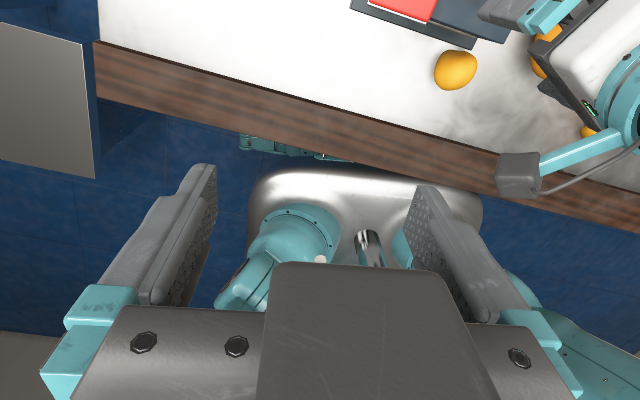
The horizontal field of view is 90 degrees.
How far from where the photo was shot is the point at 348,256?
68.4 centimetres

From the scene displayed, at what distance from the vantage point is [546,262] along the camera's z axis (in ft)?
6.012

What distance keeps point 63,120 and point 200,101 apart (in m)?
0.530

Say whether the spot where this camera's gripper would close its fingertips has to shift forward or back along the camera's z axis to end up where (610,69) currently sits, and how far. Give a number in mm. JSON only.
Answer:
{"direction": "forward", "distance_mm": 27}

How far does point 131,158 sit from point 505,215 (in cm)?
179.9

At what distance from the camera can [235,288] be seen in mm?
445

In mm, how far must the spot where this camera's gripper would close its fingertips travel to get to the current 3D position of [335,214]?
464

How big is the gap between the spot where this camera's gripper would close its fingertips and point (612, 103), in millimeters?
176

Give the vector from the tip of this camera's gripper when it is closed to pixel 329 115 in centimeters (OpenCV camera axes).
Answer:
(1.7, -13.6, 35.9)

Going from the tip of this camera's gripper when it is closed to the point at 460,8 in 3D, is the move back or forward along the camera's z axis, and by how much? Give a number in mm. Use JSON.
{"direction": "forward", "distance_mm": 190}

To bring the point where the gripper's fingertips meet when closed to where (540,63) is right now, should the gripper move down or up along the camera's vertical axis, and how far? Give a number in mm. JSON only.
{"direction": "up", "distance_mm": 94}

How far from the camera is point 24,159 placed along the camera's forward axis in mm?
837

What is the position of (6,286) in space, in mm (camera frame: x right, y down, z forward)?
(-1741, 480, 1777)

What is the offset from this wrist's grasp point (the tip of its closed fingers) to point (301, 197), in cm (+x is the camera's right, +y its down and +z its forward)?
(-3.3, -0.4, 43.8)

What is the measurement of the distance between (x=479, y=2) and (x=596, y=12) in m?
0.186

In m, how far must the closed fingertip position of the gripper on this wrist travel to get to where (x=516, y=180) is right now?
0.136

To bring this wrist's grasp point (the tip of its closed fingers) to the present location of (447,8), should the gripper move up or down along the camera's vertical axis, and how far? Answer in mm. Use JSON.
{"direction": "up", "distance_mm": 208}

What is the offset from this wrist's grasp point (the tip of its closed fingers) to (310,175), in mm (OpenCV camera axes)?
(-16, -44, 427)

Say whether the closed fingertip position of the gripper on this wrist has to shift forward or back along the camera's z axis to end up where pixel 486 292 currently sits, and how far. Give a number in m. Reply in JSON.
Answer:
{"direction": "back", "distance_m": 0.058}

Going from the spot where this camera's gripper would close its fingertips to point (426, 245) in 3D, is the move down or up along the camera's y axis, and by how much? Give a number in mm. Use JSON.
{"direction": "down", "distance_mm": 20}
